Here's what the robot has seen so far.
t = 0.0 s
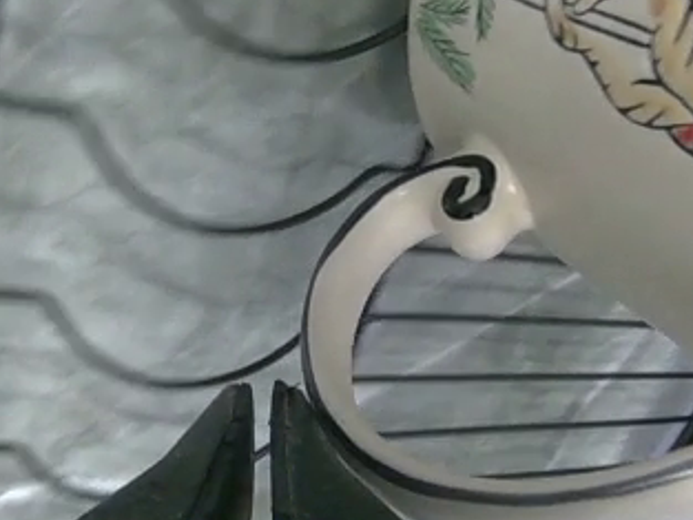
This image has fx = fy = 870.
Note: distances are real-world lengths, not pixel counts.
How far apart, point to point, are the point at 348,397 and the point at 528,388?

5.7 inches

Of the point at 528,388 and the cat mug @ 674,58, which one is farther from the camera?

the point at 528,388

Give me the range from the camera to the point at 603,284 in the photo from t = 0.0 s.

6.0 inches

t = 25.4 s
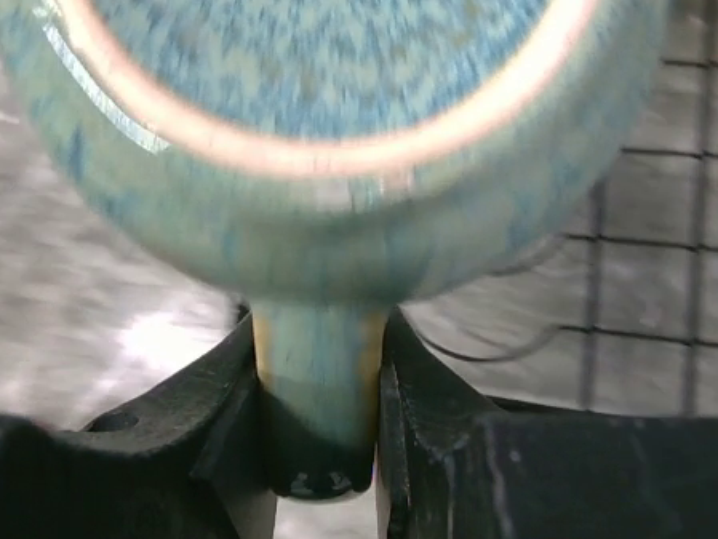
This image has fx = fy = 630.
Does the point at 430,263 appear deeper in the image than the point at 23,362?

no

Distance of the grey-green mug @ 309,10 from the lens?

2.9 inches

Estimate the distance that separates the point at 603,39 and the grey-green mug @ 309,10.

1.4 inches

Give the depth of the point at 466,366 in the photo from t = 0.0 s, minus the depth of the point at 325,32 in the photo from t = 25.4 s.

6.8 inches

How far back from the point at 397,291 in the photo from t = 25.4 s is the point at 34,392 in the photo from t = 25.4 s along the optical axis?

9.1 inches

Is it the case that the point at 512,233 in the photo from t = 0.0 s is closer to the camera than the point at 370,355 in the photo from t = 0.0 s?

yes

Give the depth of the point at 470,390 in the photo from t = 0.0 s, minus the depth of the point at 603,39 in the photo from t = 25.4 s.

7.2 inches

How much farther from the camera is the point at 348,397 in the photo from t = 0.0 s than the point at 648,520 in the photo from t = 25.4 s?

4.0 inches

